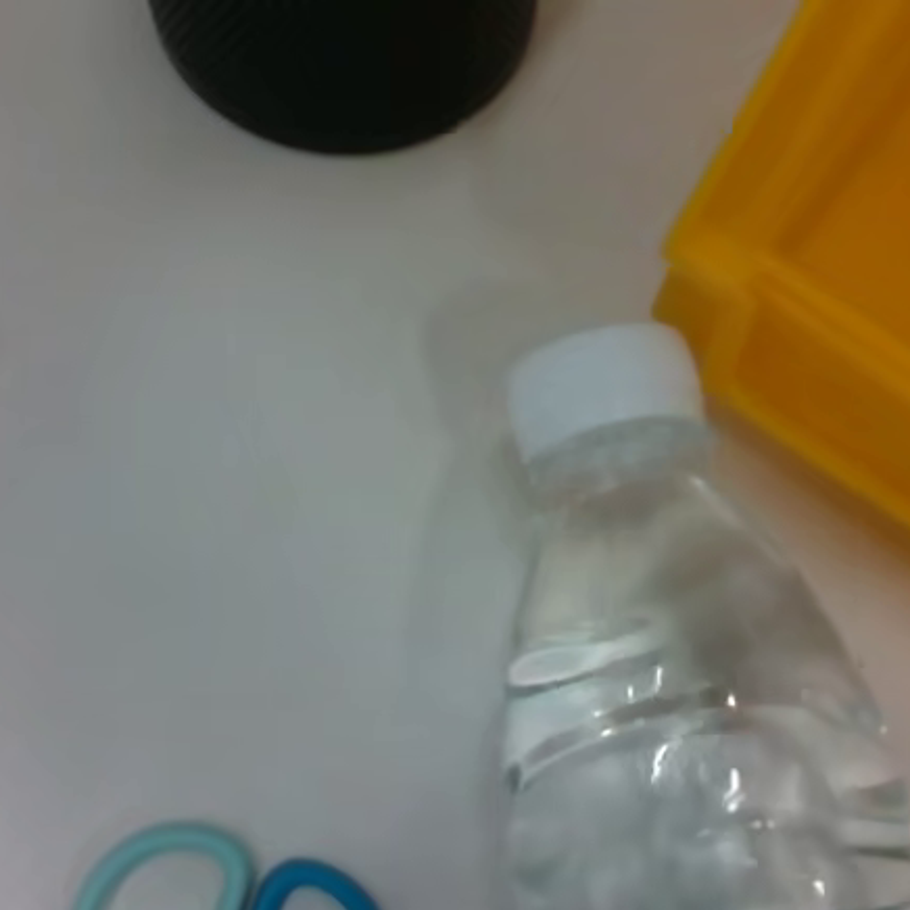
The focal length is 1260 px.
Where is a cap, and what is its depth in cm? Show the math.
Position in the image: (604, 376)
Edges: (510, 406), (693, 365)
Size in pixels = √((693 - 510)² + (406 - 365)²) = 188 px
Physical size ≈ 3.0 cm
Depth = focal length × physical size / size in pixels = 1260 × 3.0 / 188 = 20.1 cm
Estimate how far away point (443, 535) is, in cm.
23.4
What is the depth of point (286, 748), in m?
0.222
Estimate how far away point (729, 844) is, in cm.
16.9
